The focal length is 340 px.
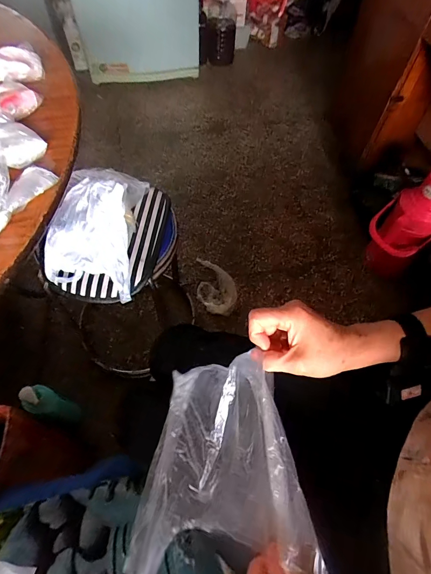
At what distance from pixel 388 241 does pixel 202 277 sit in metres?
0.61

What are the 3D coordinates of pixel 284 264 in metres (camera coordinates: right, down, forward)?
(0.257, -0.085, 1.252)

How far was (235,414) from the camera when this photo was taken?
1.295 feet

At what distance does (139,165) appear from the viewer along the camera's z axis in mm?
1533

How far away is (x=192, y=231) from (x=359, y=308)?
669 millimetres

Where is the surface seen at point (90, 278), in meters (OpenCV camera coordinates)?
(-0.232, -0.016, 0.626)

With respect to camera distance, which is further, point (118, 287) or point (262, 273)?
point (262, 273)

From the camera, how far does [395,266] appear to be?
3.942 feet

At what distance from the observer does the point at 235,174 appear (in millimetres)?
1444

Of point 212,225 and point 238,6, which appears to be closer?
point 212,225

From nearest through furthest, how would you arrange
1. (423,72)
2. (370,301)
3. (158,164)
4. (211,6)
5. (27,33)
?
1. (27,33)
2. (423,72)
3. (370,301)
4. (158,164)
5. (211,6)

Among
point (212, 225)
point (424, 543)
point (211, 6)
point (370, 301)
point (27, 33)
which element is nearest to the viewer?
point (424, 543)

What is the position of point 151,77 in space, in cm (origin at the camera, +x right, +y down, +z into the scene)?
(-31.9, -103.9, 167.1)

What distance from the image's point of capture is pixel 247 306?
1.11m

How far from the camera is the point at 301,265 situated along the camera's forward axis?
4.096 ft

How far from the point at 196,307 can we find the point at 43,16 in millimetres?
1365

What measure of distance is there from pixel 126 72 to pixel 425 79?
51.78 inches

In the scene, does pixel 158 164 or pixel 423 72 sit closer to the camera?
pixel 423 72

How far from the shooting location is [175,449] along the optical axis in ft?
1.41

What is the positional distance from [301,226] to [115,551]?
115.3 centimetres

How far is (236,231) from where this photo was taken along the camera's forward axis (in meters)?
1.32

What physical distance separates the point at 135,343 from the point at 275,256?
0.59 m

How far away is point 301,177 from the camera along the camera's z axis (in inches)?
54.57
